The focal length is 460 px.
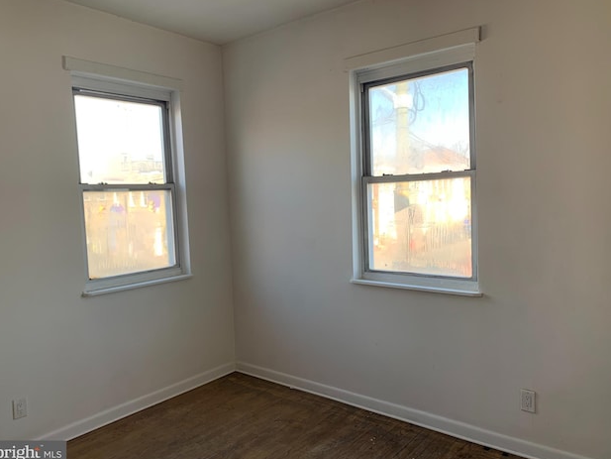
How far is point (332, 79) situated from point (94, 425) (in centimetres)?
286

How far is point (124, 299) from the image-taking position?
10.7ft

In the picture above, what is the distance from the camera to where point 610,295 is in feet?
7.48

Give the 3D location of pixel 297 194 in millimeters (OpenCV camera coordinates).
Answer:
(-61, -266, 3513)

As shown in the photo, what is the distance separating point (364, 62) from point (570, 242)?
5.48 ft

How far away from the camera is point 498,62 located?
8.30 ft

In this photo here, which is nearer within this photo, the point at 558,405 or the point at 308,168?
the point at 558,405

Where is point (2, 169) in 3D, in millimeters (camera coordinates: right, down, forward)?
(-1749, -349, 2647)

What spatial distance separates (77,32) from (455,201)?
2.64 meters

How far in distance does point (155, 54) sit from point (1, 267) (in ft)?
5.97

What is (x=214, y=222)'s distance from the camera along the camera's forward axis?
152 inches

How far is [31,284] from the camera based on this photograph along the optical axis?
9.10ft

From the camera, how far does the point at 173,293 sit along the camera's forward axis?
3.60 meters

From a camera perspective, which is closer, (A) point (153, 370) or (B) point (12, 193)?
(B) point (12, 193)

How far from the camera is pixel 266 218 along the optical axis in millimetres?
3734

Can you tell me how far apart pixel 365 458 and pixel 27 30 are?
3.20m

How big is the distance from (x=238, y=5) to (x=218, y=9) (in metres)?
0.15

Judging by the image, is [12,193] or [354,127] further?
[354,127]

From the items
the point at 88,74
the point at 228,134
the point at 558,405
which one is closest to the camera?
the point at 558,405

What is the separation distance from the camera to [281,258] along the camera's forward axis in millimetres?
3667

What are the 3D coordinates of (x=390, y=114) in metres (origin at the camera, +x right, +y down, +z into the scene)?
(0.57, -0.77, 3.08)

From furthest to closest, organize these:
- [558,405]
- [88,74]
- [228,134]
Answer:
[228,134]
[88,74]
[558,405]

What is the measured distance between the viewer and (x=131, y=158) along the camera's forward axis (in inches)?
134
